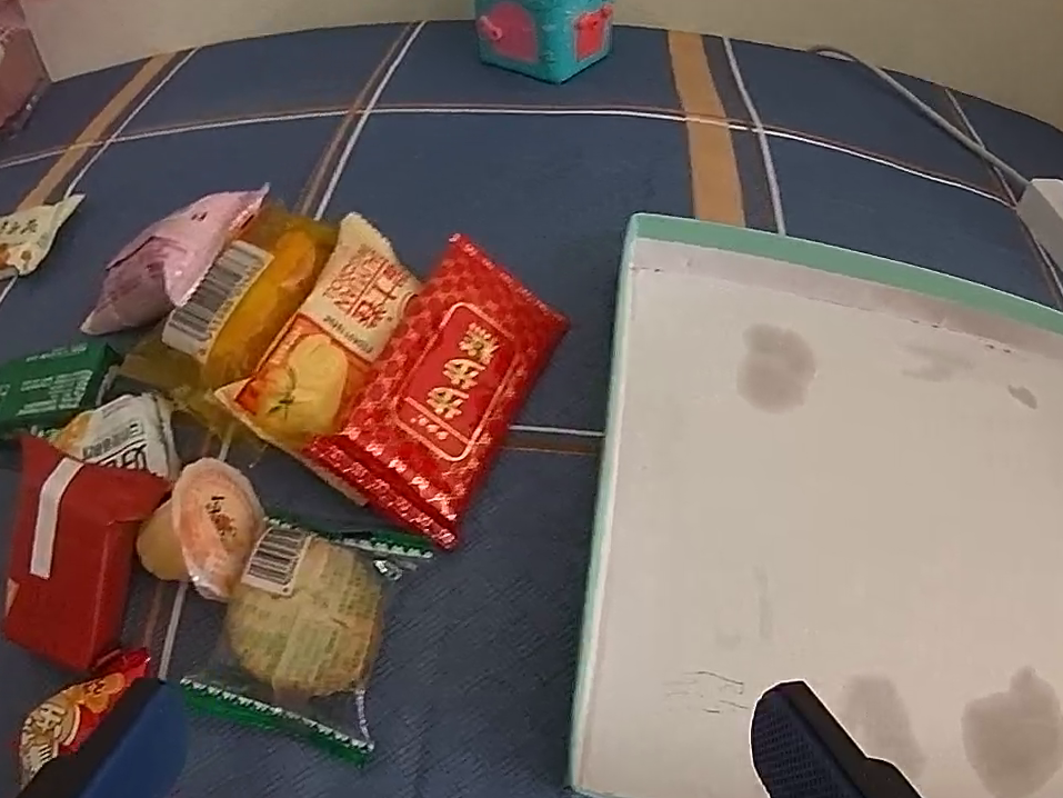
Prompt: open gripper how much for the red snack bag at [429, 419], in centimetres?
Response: Somewhere near 5.3 cm.

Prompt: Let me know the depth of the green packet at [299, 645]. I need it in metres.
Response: It's roughly 0.204 m from the lens.

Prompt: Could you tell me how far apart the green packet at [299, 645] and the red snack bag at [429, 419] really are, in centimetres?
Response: They're about 8.9 cm apart.

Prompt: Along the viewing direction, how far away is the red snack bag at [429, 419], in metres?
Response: Approximately 0.238 m.

